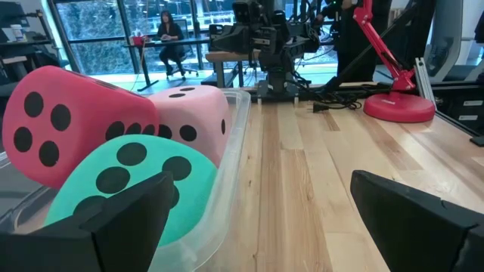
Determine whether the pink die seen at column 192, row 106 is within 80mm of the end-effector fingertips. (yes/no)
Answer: No
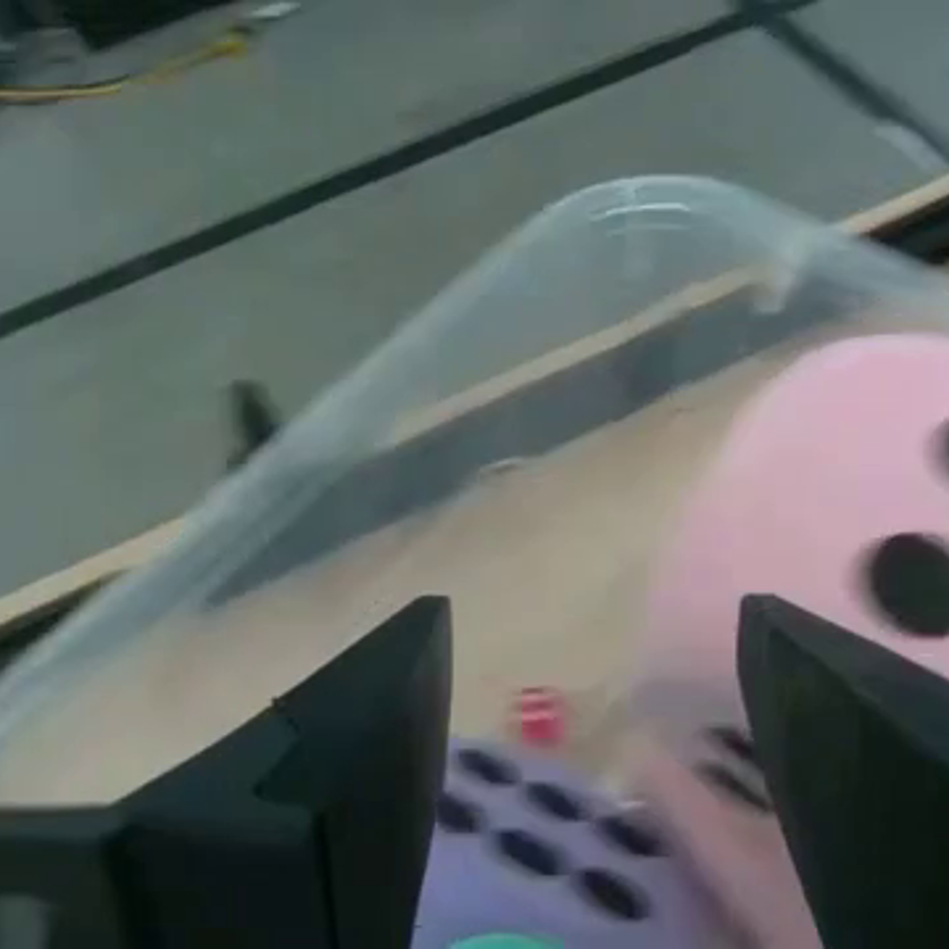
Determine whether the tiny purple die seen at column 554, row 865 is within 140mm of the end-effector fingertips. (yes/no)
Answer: Yes
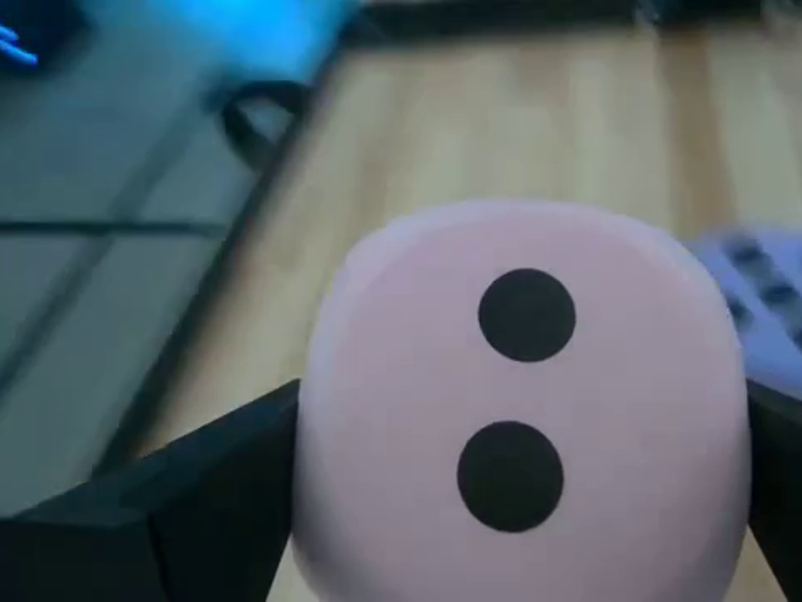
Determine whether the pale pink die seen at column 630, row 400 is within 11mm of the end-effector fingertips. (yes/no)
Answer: No
